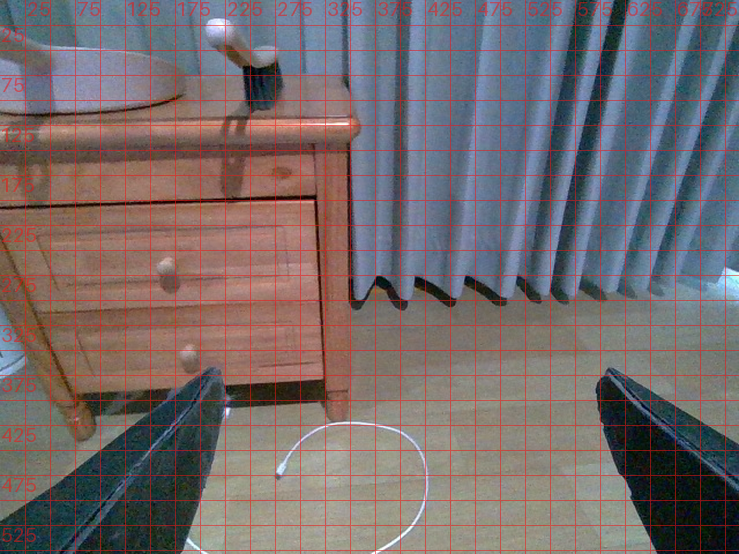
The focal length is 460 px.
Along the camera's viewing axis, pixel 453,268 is thirty-eight inches out.
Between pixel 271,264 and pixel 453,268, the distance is eighteen inches.
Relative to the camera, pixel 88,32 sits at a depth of twenty-eight inches.
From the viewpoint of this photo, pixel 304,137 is twenty inches away.
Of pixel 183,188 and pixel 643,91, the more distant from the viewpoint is pixel 643,91.
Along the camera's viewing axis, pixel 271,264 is twenty-three inches out.
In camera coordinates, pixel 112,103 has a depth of twenty inches.
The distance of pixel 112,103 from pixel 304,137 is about nine inches.
